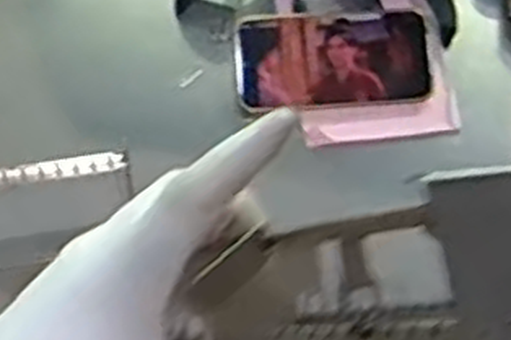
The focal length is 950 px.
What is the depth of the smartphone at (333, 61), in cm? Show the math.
Edge pixels: (235, 69), (429, 55)
Real size parallel to the image plane ≈ 15.6 cm
Size in the image = √((429 − 235)² + (69 − 55)²) = 195 px
Depth = focal length × real size / size in the image = 950 × 15.6 / 195 = 76.0 cm
